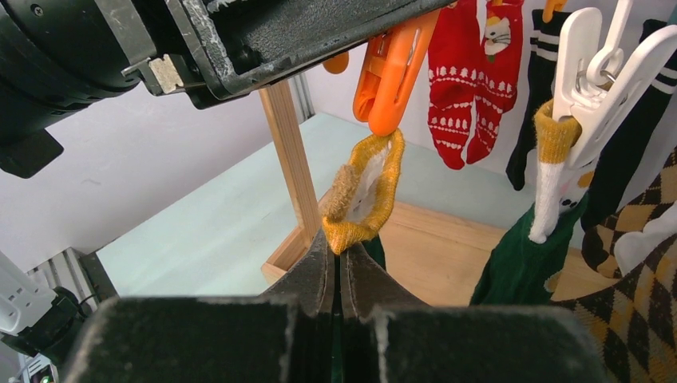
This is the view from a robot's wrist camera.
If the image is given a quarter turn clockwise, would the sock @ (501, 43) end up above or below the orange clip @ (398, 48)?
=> Below.
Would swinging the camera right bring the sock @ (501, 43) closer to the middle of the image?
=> Yes.
